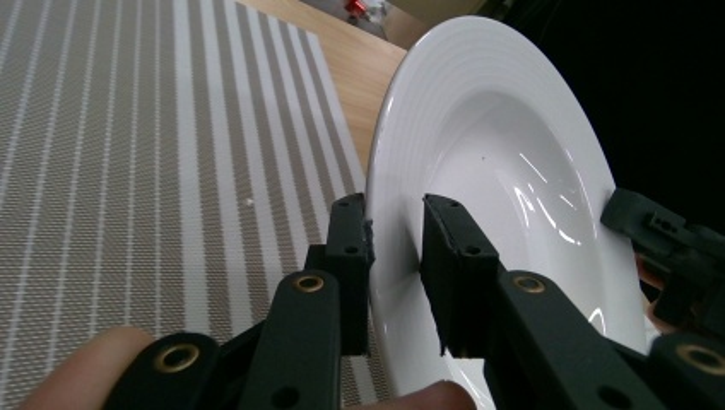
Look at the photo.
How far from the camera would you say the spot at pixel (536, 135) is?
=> 199 mm
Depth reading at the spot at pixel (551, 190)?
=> 206 mm
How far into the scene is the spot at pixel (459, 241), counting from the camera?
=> 80 mm
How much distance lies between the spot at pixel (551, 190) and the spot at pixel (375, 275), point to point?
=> 157 mm
